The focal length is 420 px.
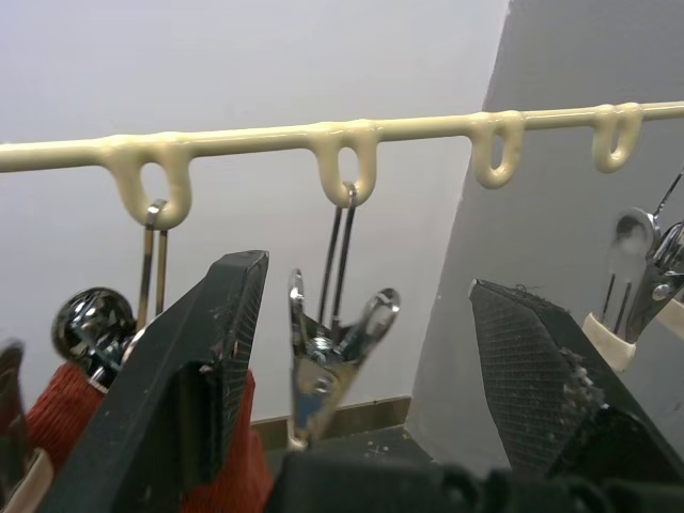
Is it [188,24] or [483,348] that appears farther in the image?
[188,24]

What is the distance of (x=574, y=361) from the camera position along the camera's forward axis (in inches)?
2.69

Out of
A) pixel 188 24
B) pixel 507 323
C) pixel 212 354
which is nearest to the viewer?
pixel 212 354

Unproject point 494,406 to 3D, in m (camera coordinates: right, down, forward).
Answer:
(0.034, 0.033, 0.092)

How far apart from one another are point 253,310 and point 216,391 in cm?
2.5

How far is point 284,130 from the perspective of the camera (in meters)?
0.12

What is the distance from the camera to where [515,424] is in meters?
0.08

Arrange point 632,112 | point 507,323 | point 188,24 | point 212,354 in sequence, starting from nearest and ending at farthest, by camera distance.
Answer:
point 212,354, point 507,323, point 632,112, point 188,24

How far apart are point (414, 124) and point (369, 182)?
0.077 feet

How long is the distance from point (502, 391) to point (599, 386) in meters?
0.03

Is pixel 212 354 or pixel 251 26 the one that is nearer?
pixel 212 354

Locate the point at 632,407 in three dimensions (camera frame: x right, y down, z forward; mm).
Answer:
(44, 23, 62)

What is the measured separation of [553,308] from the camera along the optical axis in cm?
8.1

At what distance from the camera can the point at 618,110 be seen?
160 millimetres

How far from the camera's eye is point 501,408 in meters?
0.09

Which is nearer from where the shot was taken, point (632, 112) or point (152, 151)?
point (152, 151)

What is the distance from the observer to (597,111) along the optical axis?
0.16m

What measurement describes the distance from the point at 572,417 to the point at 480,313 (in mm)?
42

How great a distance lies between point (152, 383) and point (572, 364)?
6.6 cm

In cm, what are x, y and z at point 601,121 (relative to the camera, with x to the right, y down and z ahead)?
(10.1, -5.3, 15.9)

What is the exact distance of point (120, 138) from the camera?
0.358 ft

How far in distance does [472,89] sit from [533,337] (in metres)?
0.84

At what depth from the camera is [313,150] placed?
0.425 feet
